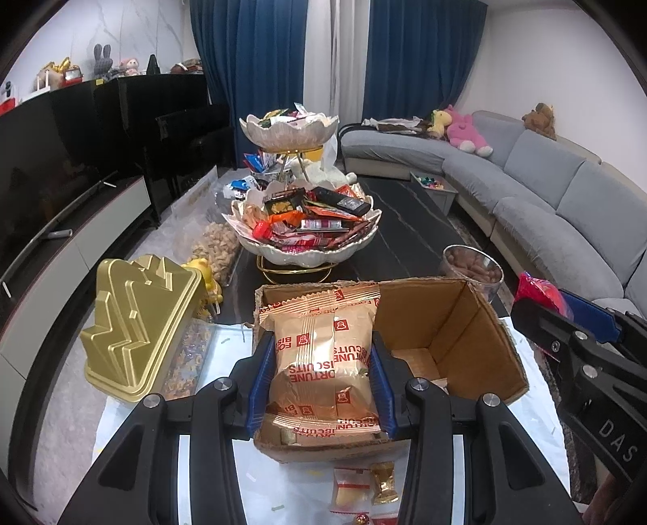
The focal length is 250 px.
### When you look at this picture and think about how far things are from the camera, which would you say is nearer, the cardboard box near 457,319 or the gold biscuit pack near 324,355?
The gold biscuit pack.

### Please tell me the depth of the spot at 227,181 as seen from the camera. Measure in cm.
202.7 centimetres.

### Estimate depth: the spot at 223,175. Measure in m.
2.159 metres.

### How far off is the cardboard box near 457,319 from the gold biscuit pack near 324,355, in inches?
9.7 inches.

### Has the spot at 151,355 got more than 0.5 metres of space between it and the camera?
No.

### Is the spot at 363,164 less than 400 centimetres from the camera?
Yes.

